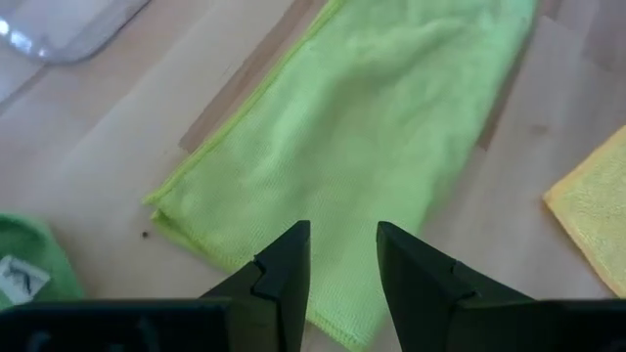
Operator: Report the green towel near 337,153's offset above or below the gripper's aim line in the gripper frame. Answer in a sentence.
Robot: Go 0.2 centimeters up.
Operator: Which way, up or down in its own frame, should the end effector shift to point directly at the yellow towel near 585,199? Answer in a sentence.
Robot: Shift down.
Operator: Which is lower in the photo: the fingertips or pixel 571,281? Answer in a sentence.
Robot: In the photo, pixel 571,281 appears lower than the fingertips.
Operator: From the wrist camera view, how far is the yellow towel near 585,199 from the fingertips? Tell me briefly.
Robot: 20.9 centimeters away.
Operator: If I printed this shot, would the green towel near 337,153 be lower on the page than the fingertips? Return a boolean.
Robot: False.
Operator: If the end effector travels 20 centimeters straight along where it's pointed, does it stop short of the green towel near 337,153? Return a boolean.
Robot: false
